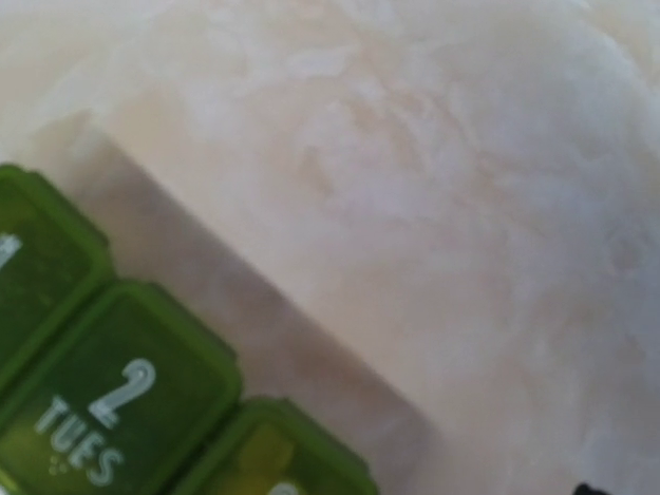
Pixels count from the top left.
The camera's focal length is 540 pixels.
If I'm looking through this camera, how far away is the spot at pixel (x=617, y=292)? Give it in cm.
13.0cm.
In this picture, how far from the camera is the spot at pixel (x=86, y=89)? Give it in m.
0.110m.
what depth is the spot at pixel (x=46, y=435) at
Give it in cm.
7.6cm.
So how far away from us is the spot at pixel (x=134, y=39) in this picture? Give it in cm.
11.5cm.
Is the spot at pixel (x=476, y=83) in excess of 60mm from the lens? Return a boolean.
True
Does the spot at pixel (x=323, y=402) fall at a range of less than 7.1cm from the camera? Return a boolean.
False
